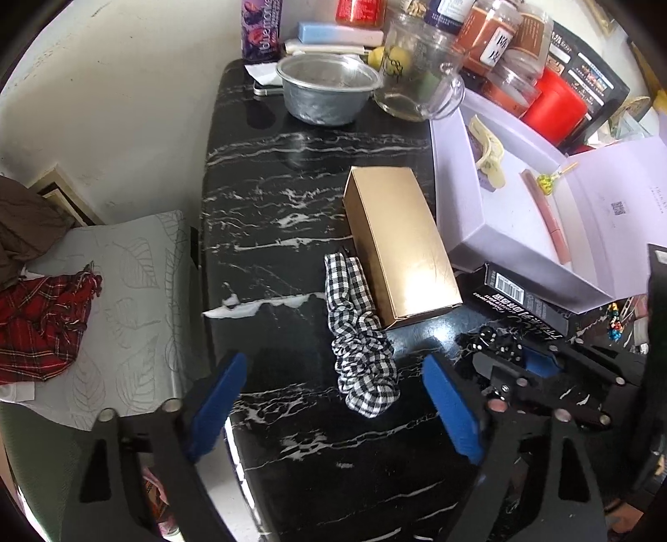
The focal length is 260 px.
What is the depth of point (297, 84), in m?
0.157
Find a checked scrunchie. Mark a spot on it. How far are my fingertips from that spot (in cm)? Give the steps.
Where the fingertips would meet: at (332, 348), depth: about 13.1 cm
Checked scrunchie: at (361, 338), depth: about 13.6 cm
Forward = object depth - fingertip depth = 13.6 - 13.1 = 0.5 cm
Right of the fingertips: about 1.6 cm
Down from the fingertips: about -0.4 cm
Distance = sqrt(forward^2 + right^2 + down^2) = sqrt(0.5^2 + 1.6^2 + (-0.4)^2) = 1.7 cm
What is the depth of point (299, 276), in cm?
16.3
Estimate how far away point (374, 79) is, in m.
0.184
